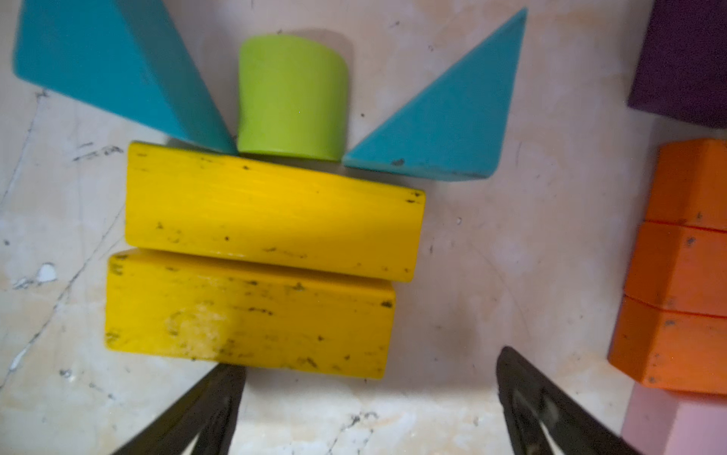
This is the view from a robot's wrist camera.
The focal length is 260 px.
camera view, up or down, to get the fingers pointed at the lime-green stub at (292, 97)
Direction: up.

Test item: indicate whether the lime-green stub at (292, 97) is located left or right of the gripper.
The lime-green stub at (292, 97)? left.

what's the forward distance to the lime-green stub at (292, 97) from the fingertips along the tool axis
Estimated 2.0 centimetres.

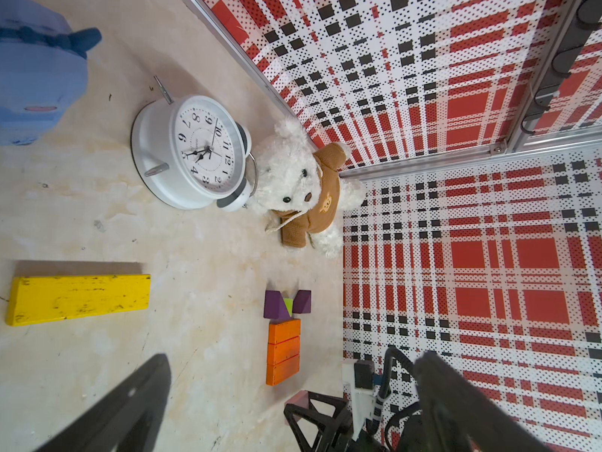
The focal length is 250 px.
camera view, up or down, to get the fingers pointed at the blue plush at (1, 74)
Direction: up.

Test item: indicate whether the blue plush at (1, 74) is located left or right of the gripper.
The blue plush at (1, 74)? left.

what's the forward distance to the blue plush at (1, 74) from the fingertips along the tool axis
Estimated 6.7 centimetres.

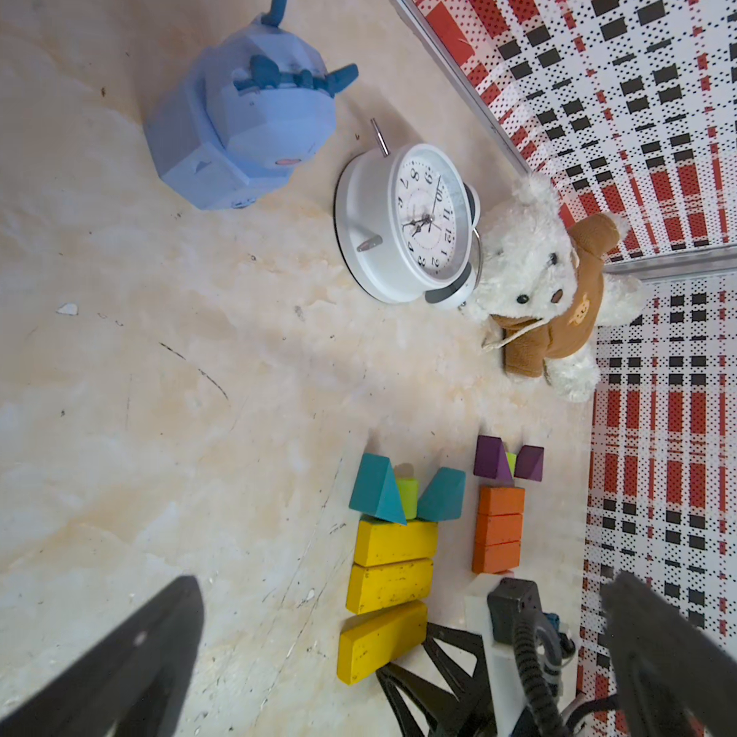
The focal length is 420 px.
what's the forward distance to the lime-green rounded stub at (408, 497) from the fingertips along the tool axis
Estimated 20.4 centimetres.

